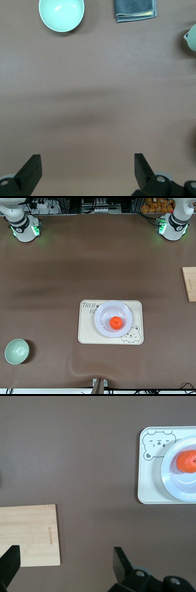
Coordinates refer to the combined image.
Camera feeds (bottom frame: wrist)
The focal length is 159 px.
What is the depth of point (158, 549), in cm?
59.6
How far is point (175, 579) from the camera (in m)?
0.096
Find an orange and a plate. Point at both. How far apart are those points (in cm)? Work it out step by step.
Orange: pixel (190, 460), depth: about 49.5 cm
Plate: pixel (182, 483), depth: about 56.0 cm
Offset across the image: about 7.1 cm
Depth offset = 56.0 - 49.5 = 6.5 cm
Distance = sqrt(offset across the image^2 + depth offset^2) = sqrt(7.1^2 + 6.5^2) = 9.6 cm
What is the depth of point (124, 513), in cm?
58.3
